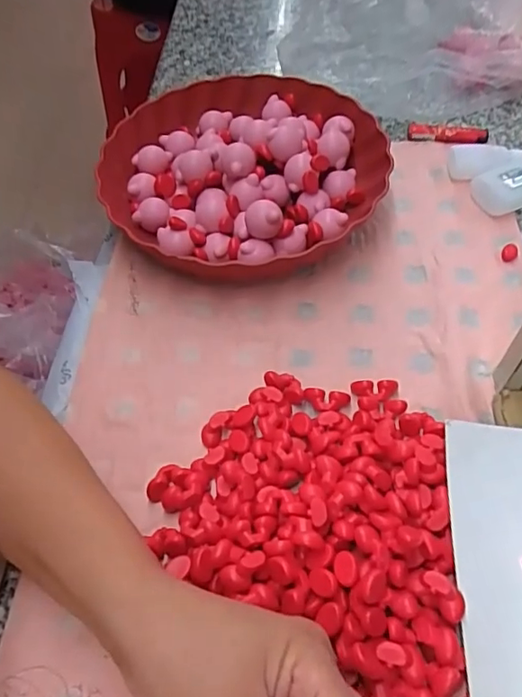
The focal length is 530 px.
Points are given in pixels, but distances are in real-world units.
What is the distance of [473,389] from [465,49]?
40.4 centimetres

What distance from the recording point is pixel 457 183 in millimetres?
483

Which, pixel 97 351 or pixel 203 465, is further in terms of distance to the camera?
pixel 97 351

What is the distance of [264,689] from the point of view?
0.204 metres

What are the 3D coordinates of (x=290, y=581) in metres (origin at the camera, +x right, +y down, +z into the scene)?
(0.015, 0.123, 0.284)

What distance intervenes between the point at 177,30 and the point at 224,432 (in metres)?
0.592

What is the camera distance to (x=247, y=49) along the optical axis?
64.8 cm

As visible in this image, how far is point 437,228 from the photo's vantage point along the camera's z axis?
46.5cm

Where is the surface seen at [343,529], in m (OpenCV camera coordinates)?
(0.045, 0.099, 0.295)

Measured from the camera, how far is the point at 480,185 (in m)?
0.464

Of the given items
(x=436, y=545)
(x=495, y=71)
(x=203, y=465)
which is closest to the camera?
(x=436, y=545)

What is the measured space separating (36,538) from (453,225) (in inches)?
15.63

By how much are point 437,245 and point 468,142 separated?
0.430 ft

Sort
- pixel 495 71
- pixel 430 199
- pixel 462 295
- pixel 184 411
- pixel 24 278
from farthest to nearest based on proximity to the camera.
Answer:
pixel 24 278
pixel 495 71
pixel 430 199
pixel 462 295
pixel 184 411

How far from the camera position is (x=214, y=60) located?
2.084 ft

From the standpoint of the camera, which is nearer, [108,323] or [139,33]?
[108,323]

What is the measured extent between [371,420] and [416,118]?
1.172 ft

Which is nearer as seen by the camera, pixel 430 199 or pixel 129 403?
pixel 129 403

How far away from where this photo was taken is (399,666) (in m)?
0.263

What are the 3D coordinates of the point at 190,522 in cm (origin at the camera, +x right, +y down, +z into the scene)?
(-4.2, 10.2, 31.4)

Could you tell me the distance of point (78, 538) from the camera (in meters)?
0.265

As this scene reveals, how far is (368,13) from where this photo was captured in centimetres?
61.3

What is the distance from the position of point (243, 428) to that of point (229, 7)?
0.625 m
